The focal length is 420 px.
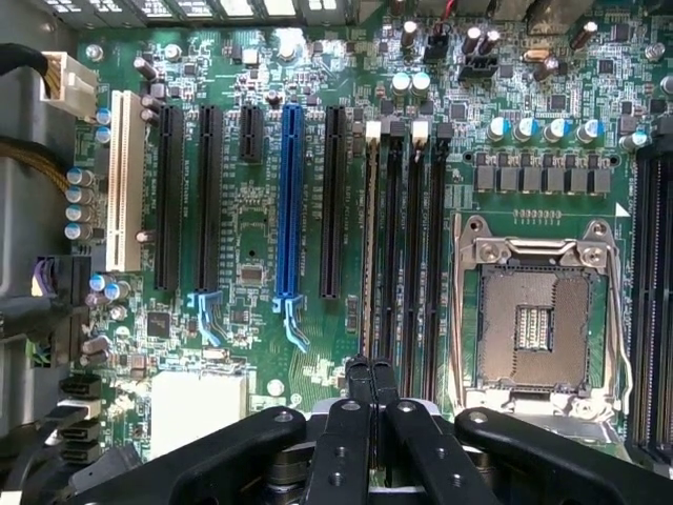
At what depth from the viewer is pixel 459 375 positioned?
19.3 cm

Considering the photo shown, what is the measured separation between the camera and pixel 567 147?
19.1cm

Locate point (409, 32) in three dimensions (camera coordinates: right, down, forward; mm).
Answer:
(33, -101, 185)

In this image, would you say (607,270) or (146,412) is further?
(146,412)

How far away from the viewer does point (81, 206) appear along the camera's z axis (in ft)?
0.667

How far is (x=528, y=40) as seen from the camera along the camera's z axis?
19.3cm

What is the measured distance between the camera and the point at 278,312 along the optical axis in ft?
0.664

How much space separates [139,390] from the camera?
0.685 feet

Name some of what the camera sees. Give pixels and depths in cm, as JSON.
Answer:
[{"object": "silver processor socket", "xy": [542, 316], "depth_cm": 19.1}, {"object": "green motherboard", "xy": [252, 274], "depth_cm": 20.4}, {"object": "thin green ram", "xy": [370, 254], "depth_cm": 19.6}]

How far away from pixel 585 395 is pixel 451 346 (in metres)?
0.064

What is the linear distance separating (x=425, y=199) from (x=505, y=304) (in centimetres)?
6.1

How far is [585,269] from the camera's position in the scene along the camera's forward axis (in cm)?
18.7

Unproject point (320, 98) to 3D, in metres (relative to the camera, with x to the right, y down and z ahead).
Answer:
(-0.008, -0.077, 0.201)

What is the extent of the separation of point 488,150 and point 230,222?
128 millimetres

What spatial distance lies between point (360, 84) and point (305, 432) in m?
0.161

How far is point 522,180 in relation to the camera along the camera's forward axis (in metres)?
0.190
